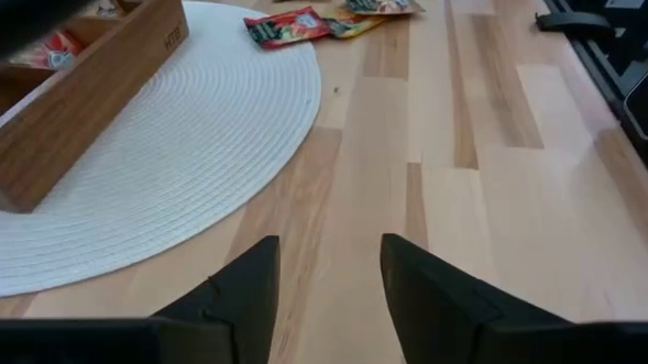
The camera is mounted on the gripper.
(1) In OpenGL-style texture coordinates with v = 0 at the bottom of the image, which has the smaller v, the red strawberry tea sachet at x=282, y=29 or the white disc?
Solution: the white disc
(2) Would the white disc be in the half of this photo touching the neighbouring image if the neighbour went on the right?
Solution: no
